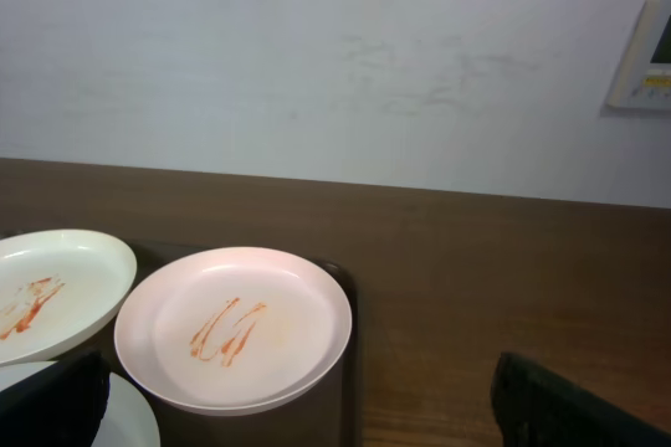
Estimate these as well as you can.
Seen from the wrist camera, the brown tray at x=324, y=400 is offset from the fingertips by 0.018 m to the right.
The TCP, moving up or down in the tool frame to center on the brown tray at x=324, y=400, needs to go 0.158 m down.
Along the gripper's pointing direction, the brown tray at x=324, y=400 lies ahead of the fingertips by 0.132 m.
